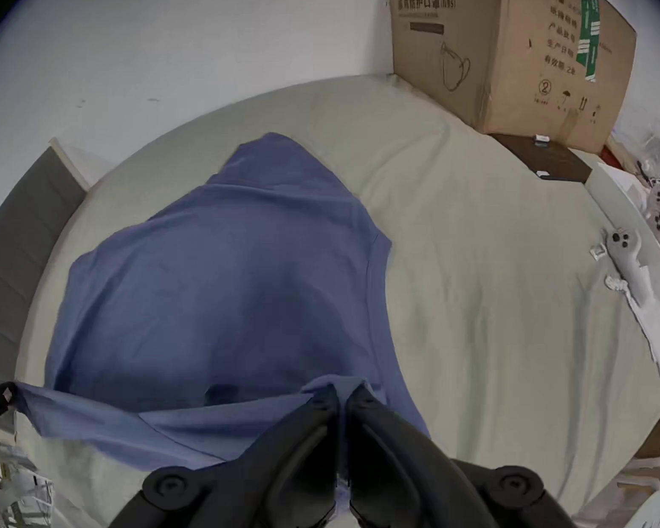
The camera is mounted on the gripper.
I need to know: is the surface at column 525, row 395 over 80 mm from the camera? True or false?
true
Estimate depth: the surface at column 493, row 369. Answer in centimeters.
15.8 cm
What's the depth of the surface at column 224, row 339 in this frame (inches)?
8.4 in
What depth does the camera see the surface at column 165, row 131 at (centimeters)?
76.8 cm
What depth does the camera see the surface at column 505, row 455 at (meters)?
0.114 m
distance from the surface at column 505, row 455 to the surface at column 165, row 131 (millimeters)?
1277 mm
